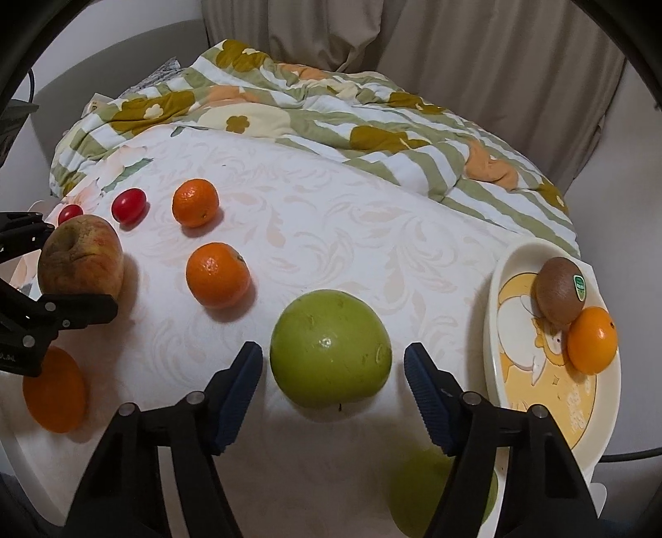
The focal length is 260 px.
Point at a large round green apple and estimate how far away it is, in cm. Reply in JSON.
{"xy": [329, 354], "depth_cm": 8.8}
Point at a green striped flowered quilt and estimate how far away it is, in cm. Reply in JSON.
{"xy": [357, 120], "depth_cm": 58.5}
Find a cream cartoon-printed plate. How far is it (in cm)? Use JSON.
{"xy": [529, 368], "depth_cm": 13.4}
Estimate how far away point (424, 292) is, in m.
0.162
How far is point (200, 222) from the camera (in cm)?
15.9
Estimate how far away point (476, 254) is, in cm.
18.6
